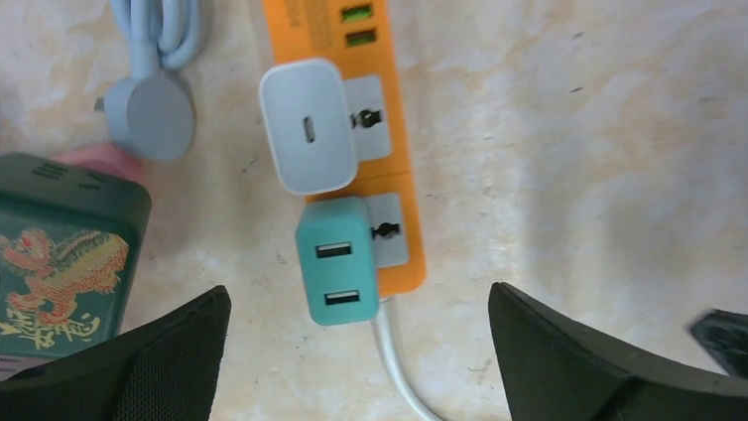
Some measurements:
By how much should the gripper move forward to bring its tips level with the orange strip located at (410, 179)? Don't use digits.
Six centimetres
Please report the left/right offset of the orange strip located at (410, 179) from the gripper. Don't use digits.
Two centimetres to the right
